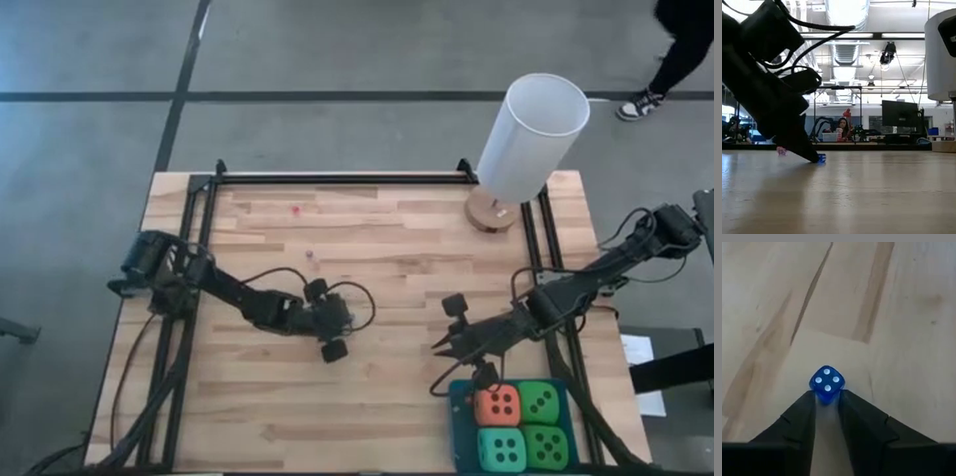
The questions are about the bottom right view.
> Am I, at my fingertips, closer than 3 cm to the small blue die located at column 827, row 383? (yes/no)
yes
